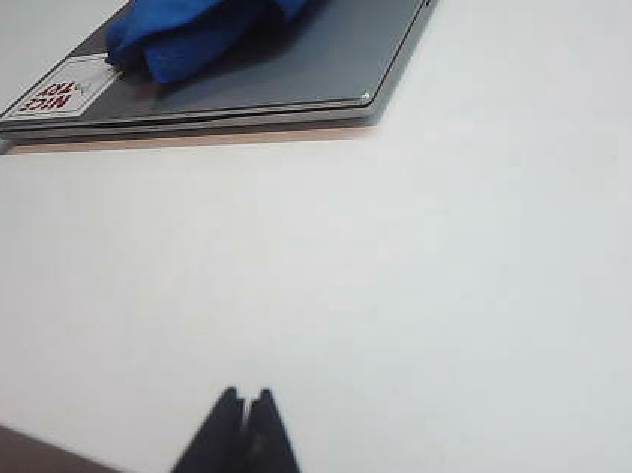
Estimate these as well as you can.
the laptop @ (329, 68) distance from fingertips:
33 centimetres.
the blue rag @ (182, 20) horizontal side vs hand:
Left.
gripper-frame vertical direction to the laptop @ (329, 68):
Down.
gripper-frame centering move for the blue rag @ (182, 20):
9 centimetres left / 8 centimetres down.
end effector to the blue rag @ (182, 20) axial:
37 centimetres.
